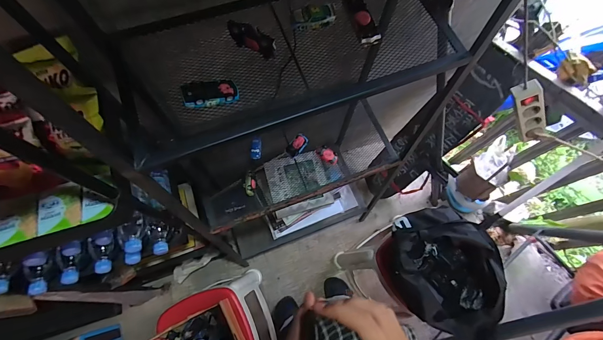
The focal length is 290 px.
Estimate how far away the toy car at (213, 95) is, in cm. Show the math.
Opposite edges: (181, 95), (238, 91)
Actual size ≈ 8.3 cm
Size in pixels = √((238 − 181)² + (95 − 91)²) = 57 px
Depth = focal length × actual size ÷ size in pixels = 290 × 8.3 ÷ 57 = 42.2 cm
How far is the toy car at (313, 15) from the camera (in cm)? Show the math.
Opposite edges: (292, 19), (335, 14)
Actual size ≈ 7.2 cm
Size in pixels = √((335 − 292)² + (19 − 14)²) = 43 px
Depth = focal length × actual size ÷ size in pixels = 290 × 7.2 ÷ 43 = 48.6 cm
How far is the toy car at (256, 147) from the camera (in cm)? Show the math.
Opposite edges: (256, 138), (255, 160)
Actual size ≈ 6.1 cm
Size in pixels = √((256 − 255)² + (160 − 138)²) = 22 px
Depth = focal length × actual size ÷ size in pixels = 290 × 6.1 ÷ 22 = 80.4 cm
